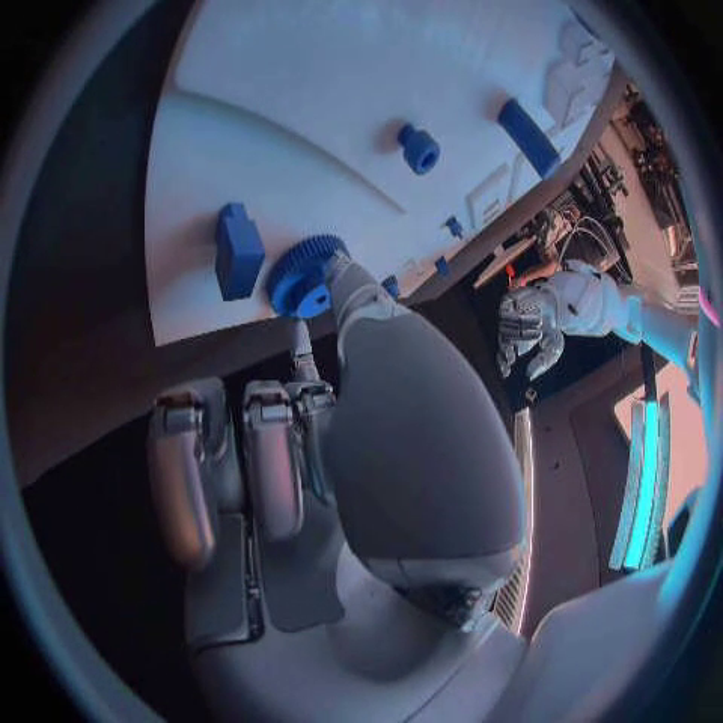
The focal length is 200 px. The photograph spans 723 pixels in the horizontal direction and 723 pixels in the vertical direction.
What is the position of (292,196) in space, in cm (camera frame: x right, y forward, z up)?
(-2.7, 7.5, 5.7)

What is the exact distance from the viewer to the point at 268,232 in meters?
0.084

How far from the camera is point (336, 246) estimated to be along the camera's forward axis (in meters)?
0.115

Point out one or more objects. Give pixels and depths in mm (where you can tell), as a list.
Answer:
- gear [308, 274]: 114 mm
- board [302, 91]

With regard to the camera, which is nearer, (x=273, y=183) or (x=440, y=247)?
(x=273, y=183)

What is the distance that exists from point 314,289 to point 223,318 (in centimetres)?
6.3

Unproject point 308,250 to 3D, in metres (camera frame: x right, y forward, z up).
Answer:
(-0.026, 0.103, 0.048)

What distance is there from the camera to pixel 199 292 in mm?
86

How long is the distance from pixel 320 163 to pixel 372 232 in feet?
0.245

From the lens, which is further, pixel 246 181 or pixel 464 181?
pixel 464 181

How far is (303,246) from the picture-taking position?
103mm

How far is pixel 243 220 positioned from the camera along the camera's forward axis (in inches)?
2.42

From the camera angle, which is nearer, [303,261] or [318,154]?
[318,154]

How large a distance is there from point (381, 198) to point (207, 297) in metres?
0.110

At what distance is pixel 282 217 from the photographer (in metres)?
0.082

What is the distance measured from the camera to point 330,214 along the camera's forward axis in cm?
9.8

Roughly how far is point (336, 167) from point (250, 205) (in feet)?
0.127

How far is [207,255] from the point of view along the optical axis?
0.236 ft
